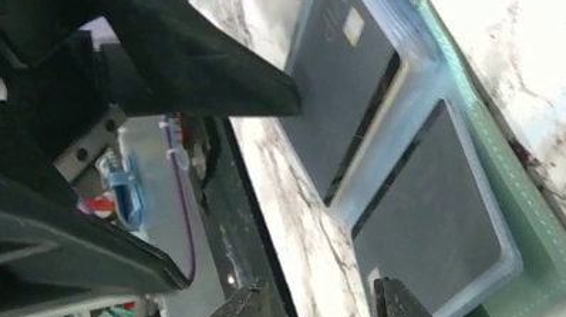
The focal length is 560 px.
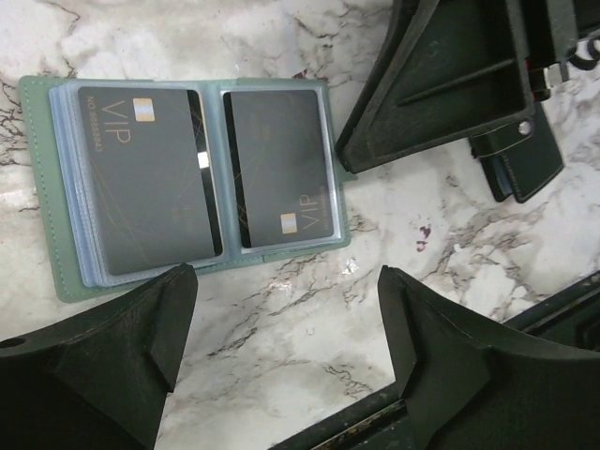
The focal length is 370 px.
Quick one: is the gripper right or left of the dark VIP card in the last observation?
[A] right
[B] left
[A]
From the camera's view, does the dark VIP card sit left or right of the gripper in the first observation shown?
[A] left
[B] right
[B]
